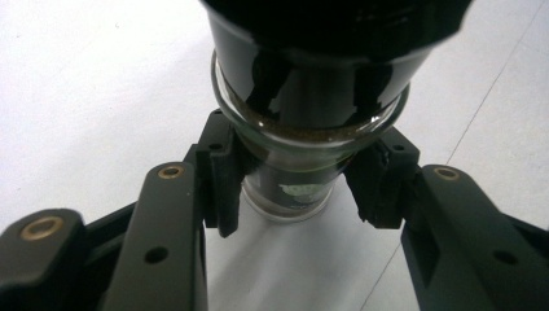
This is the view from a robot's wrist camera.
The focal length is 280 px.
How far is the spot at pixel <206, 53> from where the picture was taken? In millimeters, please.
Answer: 159 millimeters.
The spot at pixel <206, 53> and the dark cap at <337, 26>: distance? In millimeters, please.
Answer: 146 millimeters.
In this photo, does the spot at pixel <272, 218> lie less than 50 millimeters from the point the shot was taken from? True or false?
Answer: False.
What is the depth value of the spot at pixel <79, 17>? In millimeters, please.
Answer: 167 millimeters.
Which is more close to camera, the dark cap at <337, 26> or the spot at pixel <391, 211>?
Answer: The dark cap at <337, 26>.
